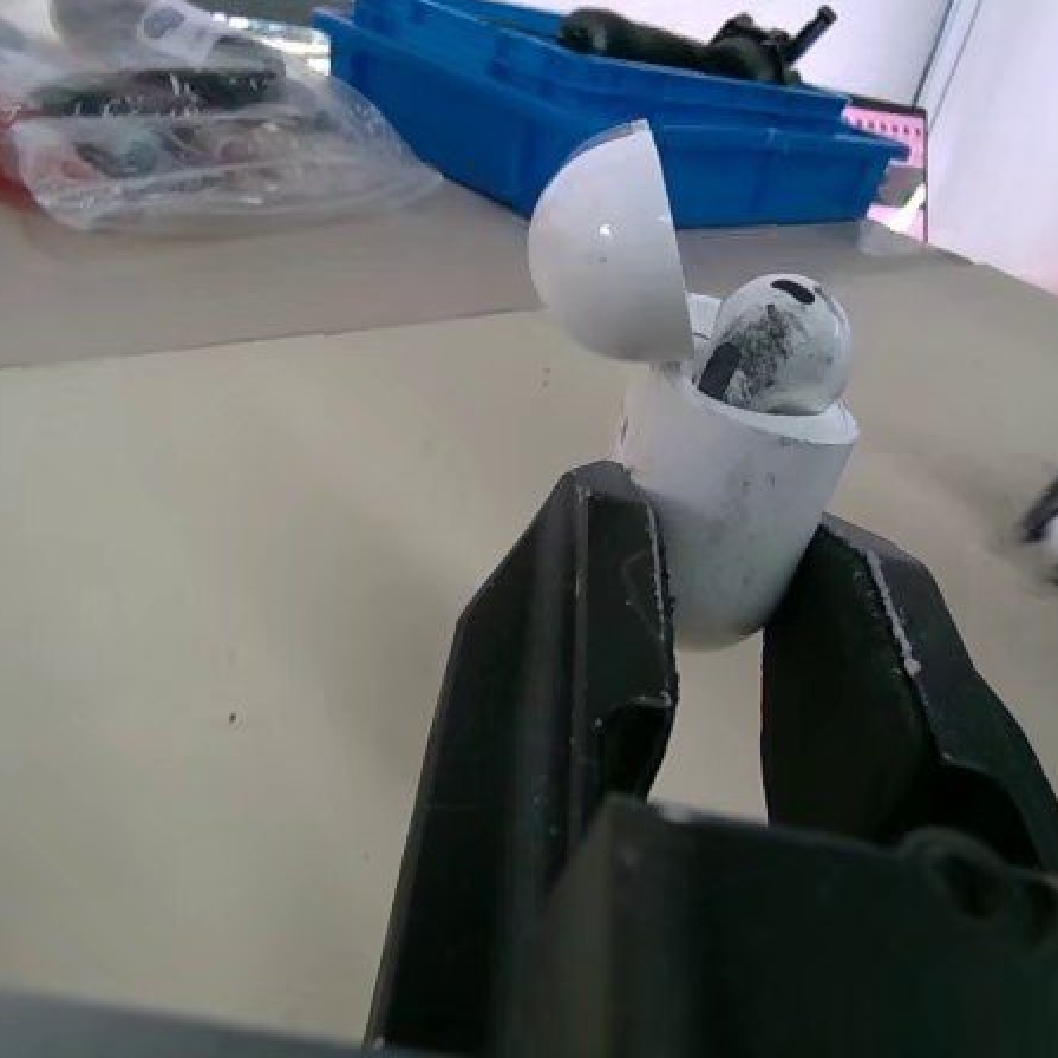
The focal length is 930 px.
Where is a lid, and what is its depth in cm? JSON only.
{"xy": [603, 244], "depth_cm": 7.5}
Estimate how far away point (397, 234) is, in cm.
41.1
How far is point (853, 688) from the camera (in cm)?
7.2
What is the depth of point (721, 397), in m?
0.08
